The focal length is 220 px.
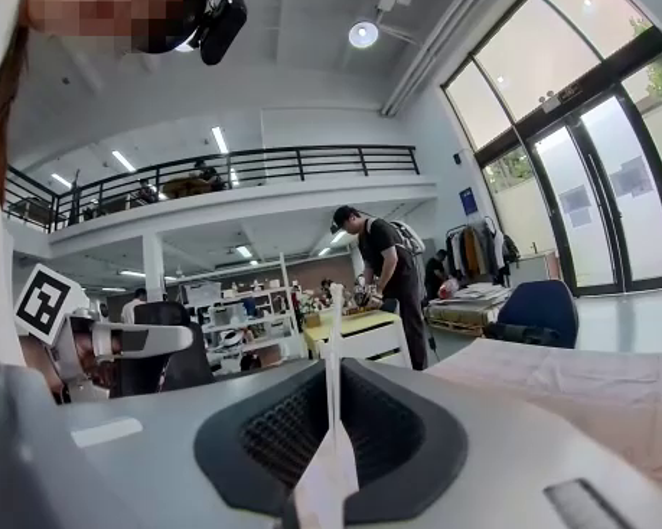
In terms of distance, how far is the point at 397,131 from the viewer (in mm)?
4543

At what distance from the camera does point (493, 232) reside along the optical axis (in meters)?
2.83

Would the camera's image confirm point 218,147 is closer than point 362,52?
No

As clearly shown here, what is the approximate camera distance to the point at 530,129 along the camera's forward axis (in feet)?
7.07

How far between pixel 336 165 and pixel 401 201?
1.49 metres

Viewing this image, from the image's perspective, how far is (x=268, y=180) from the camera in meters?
3.78

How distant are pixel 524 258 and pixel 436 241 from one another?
2.07m

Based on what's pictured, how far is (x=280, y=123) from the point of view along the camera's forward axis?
404.0cm

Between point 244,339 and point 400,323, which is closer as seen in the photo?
point 400,323

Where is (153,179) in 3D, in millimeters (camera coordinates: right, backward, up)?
(-3364, -3314, 1559)

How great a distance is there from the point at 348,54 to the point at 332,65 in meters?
0.57

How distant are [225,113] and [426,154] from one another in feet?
14.66

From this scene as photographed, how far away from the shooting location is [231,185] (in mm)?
3592

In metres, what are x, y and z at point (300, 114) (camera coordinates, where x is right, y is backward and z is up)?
(-0.692, -4.156, 3.268)

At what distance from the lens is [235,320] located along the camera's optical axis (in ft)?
11.38

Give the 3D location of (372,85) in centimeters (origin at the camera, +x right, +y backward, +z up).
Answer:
(100.8, -441.9, 446.9)

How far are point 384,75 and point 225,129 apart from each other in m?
4.21

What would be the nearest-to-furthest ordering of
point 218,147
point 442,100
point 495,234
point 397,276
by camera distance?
point 397,276
point 495,234
point 442,100
point 218,147

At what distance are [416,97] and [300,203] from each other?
12.124 ft

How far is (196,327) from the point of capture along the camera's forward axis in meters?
1.24

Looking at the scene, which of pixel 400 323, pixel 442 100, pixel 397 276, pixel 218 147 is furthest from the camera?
pixel 218 147

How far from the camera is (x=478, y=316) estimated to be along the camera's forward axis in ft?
7.83

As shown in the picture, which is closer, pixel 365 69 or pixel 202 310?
pixel 202 310
